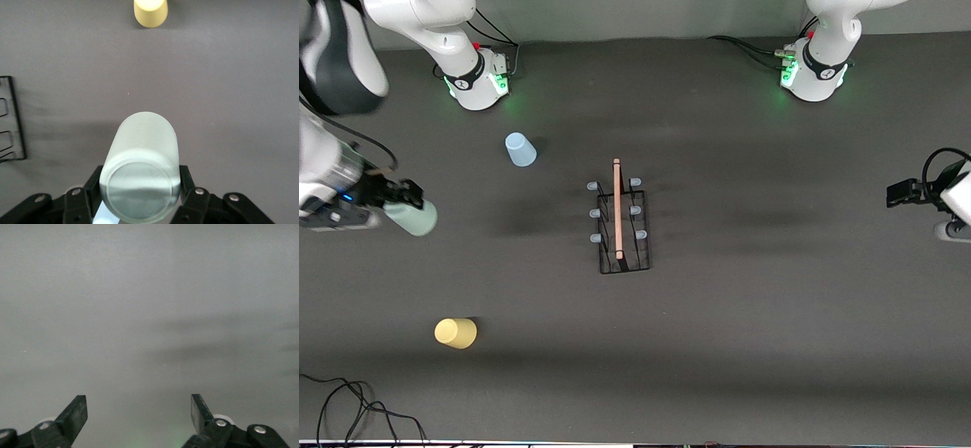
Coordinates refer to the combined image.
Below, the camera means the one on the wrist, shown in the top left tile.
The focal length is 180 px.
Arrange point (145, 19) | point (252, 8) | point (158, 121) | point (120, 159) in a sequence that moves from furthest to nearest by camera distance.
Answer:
point (252, 8), point (145, 19), point (158, 121), point (120, 159)

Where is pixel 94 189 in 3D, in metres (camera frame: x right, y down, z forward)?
(-0.039, 0.054, 0.125)

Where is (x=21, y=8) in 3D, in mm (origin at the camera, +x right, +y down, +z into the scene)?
(-300, -243, 416)

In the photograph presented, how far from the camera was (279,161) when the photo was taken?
47.8cm

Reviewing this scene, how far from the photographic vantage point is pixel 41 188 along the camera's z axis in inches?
20.37

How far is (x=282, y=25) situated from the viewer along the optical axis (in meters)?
0.407

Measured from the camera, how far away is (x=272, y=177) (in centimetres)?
48.8

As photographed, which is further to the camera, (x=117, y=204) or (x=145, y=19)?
(x=145, y=19)

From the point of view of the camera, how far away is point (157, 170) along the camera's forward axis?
0.122 meters

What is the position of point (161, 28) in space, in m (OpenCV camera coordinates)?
(0.025, -0.196, 0.416)

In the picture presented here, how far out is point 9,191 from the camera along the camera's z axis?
52.2cm

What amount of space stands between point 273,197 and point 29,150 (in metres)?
0.691

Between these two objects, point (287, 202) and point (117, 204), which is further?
point (287, 202)

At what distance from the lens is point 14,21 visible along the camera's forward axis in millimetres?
423

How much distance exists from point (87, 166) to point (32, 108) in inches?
8.29

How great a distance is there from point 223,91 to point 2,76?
0.550 meters

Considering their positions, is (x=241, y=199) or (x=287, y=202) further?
(x=287, y=202)

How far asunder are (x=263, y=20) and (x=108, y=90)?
15.57 inches

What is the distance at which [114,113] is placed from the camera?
46.3cm

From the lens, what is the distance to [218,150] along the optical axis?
476 mm

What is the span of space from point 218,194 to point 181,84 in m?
0.326

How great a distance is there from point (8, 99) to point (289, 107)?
71.3cm

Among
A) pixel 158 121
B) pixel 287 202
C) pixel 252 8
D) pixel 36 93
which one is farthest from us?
pixel 287 202
